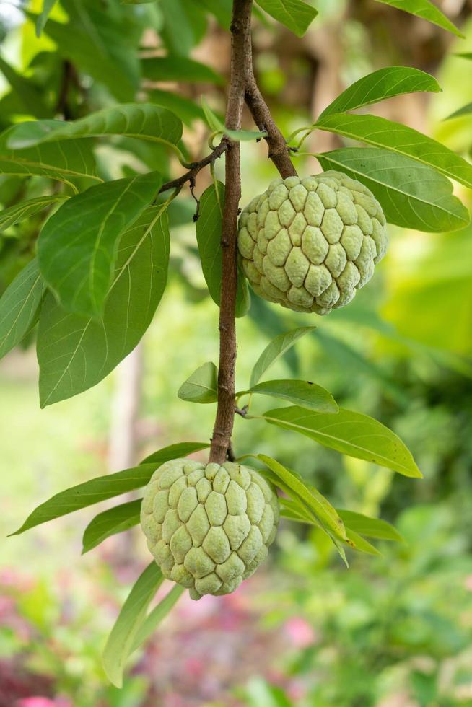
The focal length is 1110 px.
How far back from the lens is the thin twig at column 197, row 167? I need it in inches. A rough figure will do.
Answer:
Its depth is about 24 in.
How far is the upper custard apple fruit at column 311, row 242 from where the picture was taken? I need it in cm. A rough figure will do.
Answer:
Estimated at 58 cm.
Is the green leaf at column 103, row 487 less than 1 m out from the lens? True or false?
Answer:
True
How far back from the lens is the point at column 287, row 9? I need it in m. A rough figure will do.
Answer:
About 0.64 m.
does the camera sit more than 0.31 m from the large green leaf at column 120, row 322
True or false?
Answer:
True
